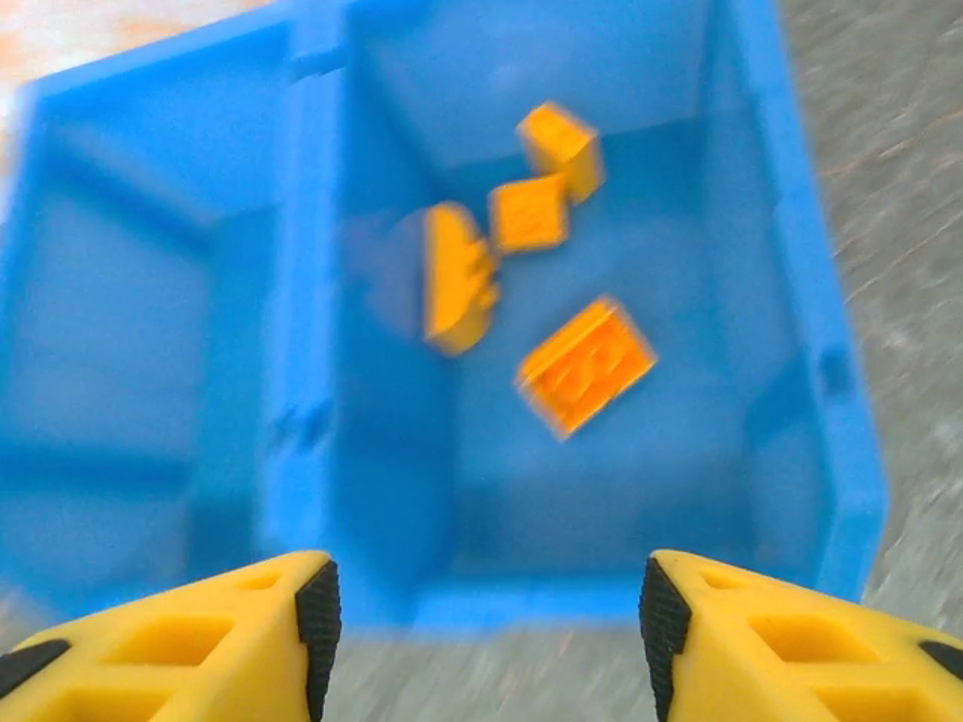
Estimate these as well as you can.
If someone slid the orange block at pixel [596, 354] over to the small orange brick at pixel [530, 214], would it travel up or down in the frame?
up
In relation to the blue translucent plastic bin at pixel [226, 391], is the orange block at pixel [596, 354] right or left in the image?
right
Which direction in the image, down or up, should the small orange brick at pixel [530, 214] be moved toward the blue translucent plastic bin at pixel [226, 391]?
down
